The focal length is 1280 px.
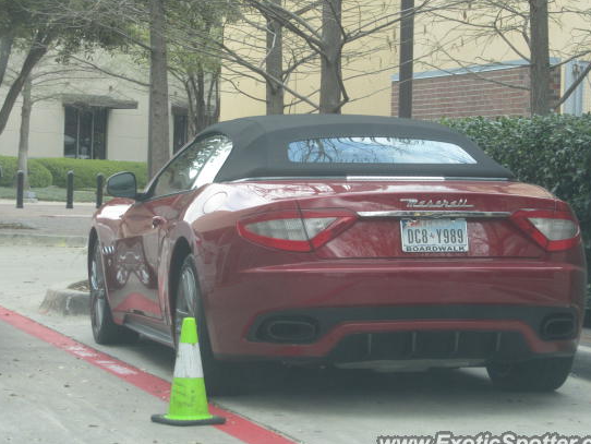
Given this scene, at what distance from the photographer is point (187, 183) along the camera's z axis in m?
7.44

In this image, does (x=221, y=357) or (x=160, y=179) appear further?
(x=160, y=179)

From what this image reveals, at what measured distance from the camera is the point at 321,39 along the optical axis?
10403 mm

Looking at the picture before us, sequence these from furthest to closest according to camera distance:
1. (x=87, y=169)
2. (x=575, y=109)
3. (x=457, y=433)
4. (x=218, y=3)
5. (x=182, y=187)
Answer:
(x=87, y=169)
(x=575, y=109)
(x=218, y=3)
(x=182, y=187)
(x=457, y=433)

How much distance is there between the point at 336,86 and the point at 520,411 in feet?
15.6

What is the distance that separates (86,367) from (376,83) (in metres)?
17.0

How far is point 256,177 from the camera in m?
6.58

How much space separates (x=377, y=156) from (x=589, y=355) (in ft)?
6.22

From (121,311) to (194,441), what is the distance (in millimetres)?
2860

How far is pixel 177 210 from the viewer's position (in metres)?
7.01

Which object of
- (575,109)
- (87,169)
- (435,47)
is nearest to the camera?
(435,47)

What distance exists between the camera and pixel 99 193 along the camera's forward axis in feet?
100

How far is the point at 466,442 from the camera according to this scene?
18.4 ft

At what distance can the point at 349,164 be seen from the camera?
6.65 metres

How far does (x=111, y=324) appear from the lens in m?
8.73

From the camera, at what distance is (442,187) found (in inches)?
245

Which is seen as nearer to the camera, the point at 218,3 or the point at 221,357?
the point at 221,357

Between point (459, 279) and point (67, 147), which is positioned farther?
point (67, 147)

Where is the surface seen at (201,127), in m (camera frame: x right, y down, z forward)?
(-2.54, -2.56, 34.38)

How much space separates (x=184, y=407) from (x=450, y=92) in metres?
14.1

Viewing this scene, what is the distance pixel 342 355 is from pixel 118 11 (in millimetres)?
6242

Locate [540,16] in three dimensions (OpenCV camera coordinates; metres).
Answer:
(2.11, -1.76, 10.96)

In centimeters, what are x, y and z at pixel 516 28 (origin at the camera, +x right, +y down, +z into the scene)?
(208, -182, 1200)
